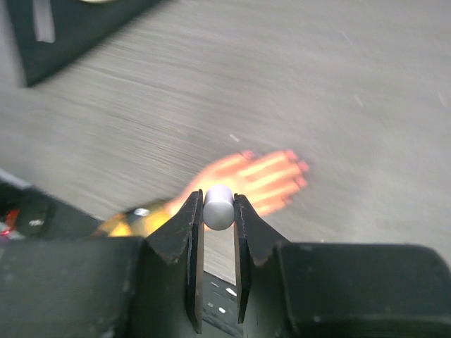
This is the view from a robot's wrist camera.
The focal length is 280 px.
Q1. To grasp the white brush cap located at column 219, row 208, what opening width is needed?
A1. 13mm.

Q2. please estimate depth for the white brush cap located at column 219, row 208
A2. 124mm.

